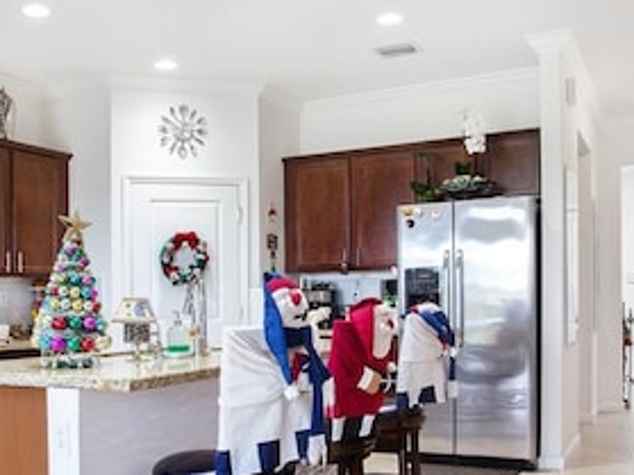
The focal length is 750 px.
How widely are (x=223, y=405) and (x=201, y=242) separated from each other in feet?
12.1

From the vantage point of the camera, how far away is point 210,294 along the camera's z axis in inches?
234

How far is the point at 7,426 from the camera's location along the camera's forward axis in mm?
2687

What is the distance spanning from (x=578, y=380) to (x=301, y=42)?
355 centimetres

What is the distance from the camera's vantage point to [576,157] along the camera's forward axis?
5.98 meters

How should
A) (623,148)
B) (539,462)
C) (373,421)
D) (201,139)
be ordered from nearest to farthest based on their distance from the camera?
(373,421), (539,462), (201,139), (623,148)

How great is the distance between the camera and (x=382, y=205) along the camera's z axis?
615cm

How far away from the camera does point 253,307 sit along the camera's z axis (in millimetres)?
5979

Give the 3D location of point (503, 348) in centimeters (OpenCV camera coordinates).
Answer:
(126, 77, 515)

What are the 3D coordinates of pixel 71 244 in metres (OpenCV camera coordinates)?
(-0.96, 0.03, 2.90)

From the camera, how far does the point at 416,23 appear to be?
4.87 metres

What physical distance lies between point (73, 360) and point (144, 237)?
3.06 m

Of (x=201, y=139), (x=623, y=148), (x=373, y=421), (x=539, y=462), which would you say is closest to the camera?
(x=373, y=421)

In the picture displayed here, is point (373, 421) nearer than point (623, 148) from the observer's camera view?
Yes

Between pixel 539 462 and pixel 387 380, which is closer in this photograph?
pixel 387 380

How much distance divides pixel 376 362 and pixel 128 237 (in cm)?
326

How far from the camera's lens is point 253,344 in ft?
7.89

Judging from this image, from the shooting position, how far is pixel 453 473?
5010mm

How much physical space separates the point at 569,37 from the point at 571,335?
6.80 ft

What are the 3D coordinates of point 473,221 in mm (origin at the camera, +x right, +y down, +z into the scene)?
(1082, -98, 5312)

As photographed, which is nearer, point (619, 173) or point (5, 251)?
point (5, 251)

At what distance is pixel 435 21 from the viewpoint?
484 cm

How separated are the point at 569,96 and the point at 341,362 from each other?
3318 millimetres
